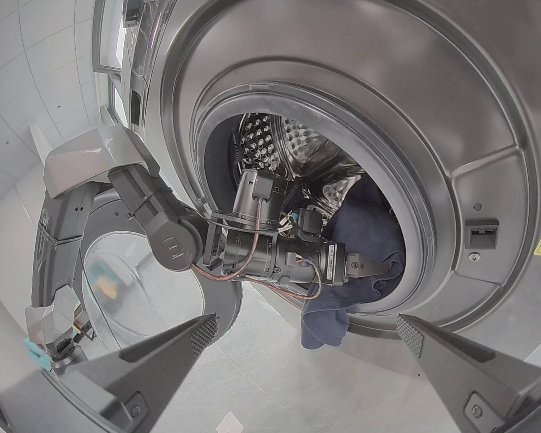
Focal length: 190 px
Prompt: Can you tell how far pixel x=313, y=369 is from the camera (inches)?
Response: Maybe 18.6 in.

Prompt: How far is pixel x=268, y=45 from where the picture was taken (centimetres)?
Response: 10.1 cm or so.

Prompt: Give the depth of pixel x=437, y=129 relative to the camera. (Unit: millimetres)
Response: Looks like 71 mm.

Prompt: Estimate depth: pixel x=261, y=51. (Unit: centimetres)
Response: 10.7 cm or so.

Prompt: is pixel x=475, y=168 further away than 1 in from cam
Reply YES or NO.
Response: YES.

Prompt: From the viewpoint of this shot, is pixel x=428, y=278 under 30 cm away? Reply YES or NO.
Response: YES.

